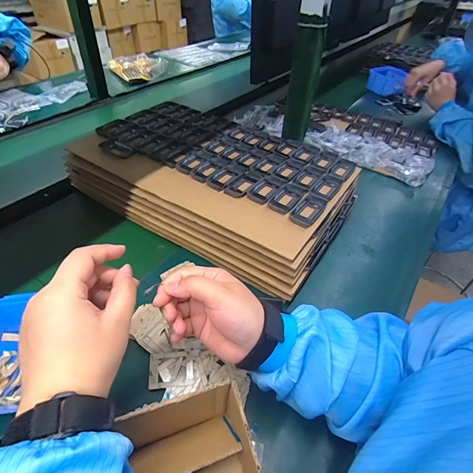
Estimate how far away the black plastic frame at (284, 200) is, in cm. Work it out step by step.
Opposite edges: (274, 211), (299, 186)
Actual span ≈ 5.9 cm
Apparent span = √((299 − 274)² + (211 − 186)²) = 35 px
Focal length ≈ 310 px
Depth = focal length × actual span / apparent span = 310 × 5.9 / 35 = 52.3 cm
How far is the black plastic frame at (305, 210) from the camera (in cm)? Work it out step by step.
Opposite edges: (319, 197), (296, 224)
Actual span ≈ 5.6 cm
Apparent span = √((319 − 296)² + (224 − 197)²) = 35 px
Depth = focal length × actual span / apparent span = 310 × 5.6 / 35 = 49.6 cm
